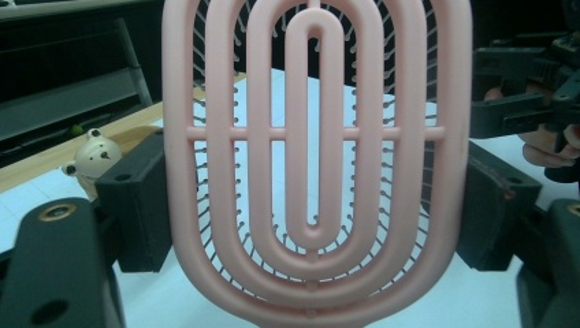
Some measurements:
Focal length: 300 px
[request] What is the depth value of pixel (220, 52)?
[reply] 68 mm.
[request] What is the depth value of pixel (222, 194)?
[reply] 71 mm.
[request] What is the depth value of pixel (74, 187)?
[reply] 319 mm.
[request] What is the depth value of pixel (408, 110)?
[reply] 67 mm.
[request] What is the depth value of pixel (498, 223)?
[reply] 64 mm.
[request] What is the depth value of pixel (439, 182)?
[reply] 72 mm.
